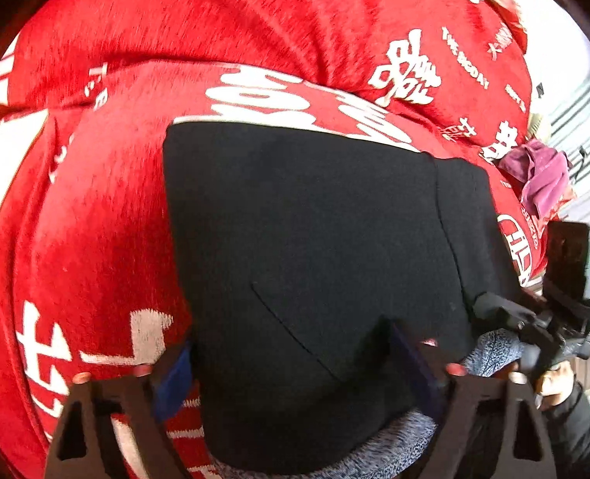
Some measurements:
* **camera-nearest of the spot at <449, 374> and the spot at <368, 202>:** the spot at <449, 374>
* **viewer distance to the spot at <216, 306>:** 4 inches
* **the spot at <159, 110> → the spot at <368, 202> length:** 9 inches
